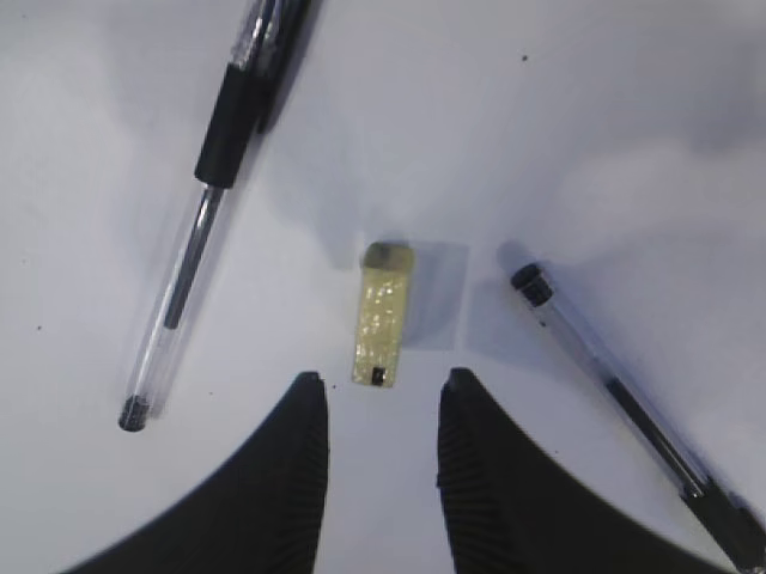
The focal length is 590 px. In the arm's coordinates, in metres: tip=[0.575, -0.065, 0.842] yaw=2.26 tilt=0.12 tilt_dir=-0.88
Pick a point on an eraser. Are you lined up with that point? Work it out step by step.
Eraser: at (384, 315)
Where the gripper would land: (390, 325)
Offset right in the picture ≈ -0.002 m
Offset up in the picture ≈ 0.003 m
Picture right, in the arm's axes = (cos(yaw), sin(yaw)) = (cos(2.26), sin(2.26)) = (-0.636, 0.772)
Picture up, in the arm's axes = (-sin(yaw), cos(yaw)) = (-0.772, -0.636)
Move = offset right · picture right + offset up · picture up = -0.002 · (-0.636, 0.772) + 0.003 · (-0.772, -0.636) = (-0.001, -0.003) m
New position = tip + move = (0.575, -0.065) + (-0.001, -0.003) = (0.574, -0.068) m
Length of the move = √((-0.001)² + (-0.003)²) = 0.003 m
Lined up (within 0.02 m)? 0.003 < 0.02, so yes
